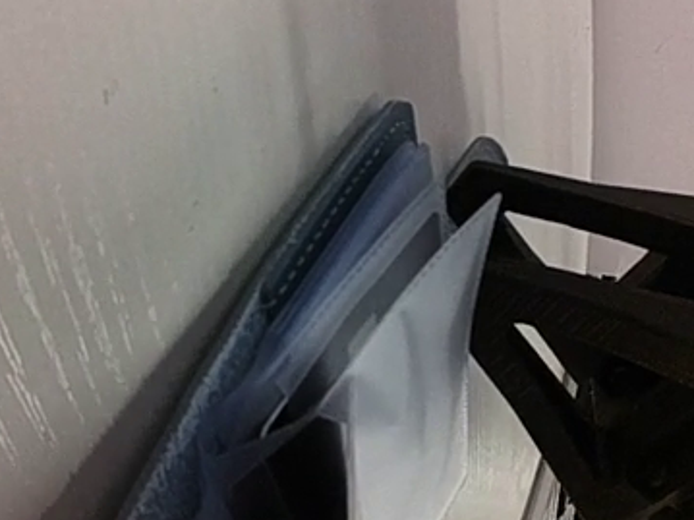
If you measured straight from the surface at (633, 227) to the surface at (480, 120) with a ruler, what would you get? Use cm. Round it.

~6 cm

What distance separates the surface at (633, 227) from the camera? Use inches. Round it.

~6 in

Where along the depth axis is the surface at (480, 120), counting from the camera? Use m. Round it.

~0.20 m

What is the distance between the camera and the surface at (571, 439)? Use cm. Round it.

~14 cm

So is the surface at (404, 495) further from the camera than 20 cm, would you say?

no

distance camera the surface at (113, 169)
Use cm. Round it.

~6 cm

